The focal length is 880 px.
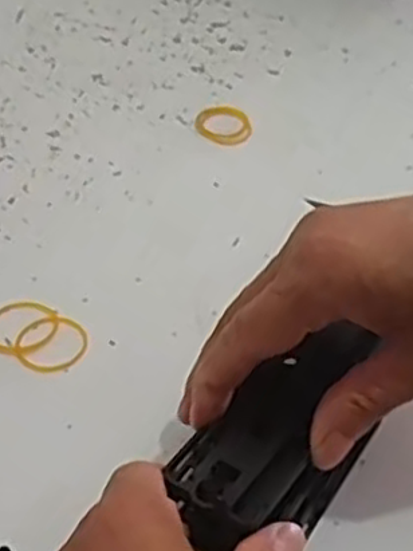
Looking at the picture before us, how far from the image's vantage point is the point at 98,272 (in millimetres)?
415

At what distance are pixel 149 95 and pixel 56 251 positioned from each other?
0.14m

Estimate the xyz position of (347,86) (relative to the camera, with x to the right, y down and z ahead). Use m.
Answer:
(0.087, -0.116, 0.542)

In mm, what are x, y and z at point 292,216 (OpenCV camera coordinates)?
(43, -30, 445)

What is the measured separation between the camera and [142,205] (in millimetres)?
453

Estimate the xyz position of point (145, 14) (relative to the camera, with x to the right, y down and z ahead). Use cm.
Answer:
(-4.1, -17.8, 59.5)

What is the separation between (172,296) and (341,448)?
13.3cm

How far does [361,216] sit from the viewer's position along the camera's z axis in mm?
282

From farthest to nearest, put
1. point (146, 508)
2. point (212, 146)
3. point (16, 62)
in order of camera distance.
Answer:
point (16, 62) > point (212, 146) > point (146, 508)

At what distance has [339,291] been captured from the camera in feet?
0.88

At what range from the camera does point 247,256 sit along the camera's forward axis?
42.8cm

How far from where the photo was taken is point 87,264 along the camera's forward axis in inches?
16.45

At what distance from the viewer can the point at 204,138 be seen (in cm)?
49.5

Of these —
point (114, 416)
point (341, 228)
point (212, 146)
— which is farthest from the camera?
point (212, 146)

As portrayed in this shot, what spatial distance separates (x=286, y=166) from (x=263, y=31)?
14.3 cm

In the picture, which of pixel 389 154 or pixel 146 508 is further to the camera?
pixel 389 154

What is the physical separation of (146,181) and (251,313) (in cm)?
19.4

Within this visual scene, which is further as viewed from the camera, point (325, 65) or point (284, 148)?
point (325, 65)

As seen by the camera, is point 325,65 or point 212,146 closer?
point 212,146

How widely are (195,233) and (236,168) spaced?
57 millimetres

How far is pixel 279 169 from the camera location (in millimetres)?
480

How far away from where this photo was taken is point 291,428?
1.009 feet

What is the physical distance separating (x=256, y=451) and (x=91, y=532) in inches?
3.01
